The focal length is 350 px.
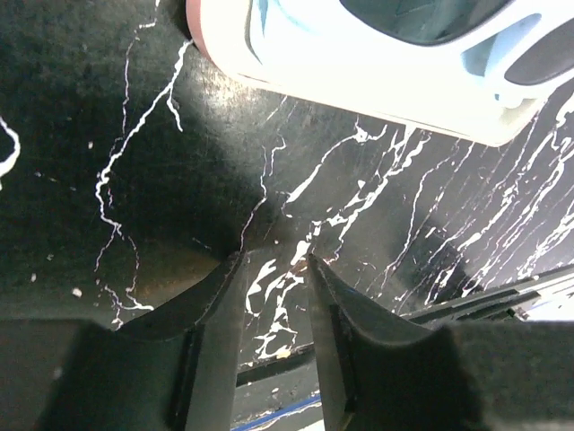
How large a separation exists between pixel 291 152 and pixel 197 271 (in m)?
0.062

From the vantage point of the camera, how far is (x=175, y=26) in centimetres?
8.7

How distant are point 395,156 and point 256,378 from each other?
177 millimetres

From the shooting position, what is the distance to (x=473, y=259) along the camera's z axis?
0.286 metres

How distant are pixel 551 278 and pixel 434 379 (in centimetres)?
57.5

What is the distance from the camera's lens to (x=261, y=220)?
0.143m

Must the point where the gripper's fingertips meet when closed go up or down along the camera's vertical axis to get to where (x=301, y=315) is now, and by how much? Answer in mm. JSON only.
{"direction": "down", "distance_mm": 39}

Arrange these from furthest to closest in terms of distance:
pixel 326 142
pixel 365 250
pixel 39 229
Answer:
pixel 365 250, pixel 326 142, pixel 39 229

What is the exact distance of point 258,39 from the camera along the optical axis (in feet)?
0.289

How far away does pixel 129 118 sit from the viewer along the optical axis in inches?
3.76

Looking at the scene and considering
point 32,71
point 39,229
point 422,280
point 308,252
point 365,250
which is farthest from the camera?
point 422,280

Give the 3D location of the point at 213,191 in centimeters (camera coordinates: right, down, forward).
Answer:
(-2.4, -0.9, 12.3)

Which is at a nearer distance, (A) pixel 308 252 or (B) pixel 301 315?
(A) pixel 308 252

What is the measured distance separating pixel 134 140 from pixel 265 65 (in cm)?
4.3

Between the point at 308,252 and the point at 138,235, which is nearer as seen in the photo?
the point at 138,235

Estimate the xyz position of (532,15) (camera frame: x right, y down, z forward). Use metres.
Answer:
(0.073, -0.058, 0.100)

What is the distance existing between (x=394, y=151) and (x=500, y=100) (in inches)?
2.05

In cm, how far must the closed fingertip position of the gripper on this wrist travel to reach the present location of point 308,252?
2.8

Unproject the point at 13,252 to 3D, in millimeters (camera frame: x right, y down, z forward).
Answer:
(-79, 10, 103)

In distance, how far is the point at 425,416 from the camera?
1.54 inches

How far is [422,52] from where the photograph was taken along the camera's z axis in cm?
10.0

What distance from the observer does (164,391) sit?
0.053 m

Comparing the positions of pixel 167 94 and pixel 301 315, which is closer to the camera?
pixel 167 94

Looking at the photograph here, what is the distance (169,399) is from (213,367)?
1.9 centimetres

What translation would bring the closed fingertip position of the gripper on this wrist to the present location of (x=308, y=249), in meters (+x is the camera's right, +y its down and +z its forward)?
(0.015, -0.003, 0.020)

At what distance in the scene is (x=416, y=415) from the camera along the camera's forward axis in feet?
0.136

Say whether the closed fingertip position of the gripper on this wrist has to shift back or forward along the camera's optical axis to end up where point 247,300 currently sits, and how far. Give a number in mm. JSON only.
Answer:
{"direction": "forward", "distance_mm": 24}
